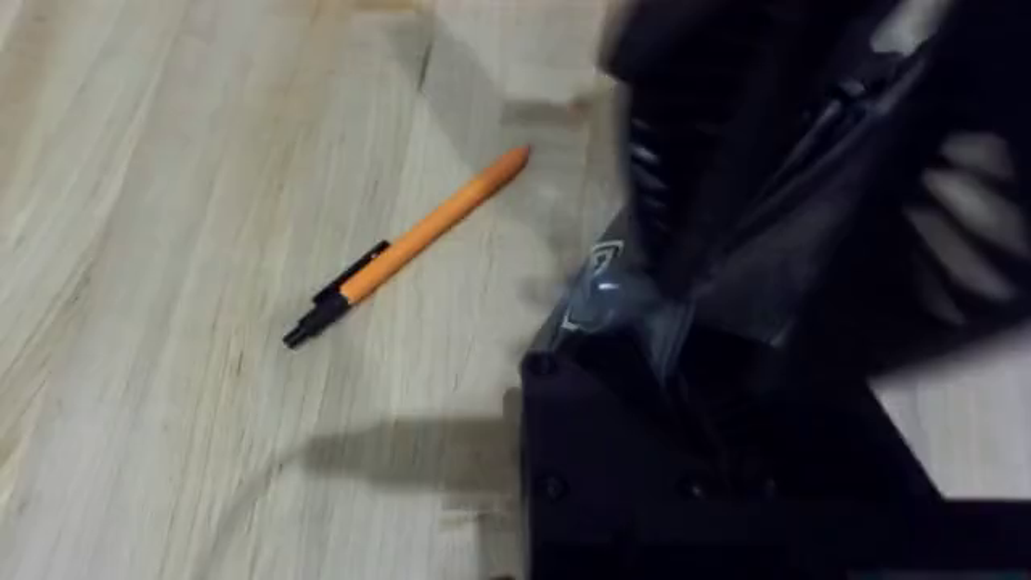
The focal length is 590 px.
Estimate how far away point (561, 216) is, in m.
0.286
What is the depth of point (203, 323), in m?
0.271
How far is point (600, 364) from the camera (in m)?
0.163
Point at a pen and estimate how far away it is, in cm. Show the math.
Pixel: (389, 256)
Edge pixels: (283, 341), (524, 147)
Span in pixels = sqrt((524 - 283)**2 + (341 - 147)**2) = 309 px
Actual span ~ 14.5 cm
Depth = focal length * actual span / span in pixels = 590 * 14.5 / 309 = 27.7 cm
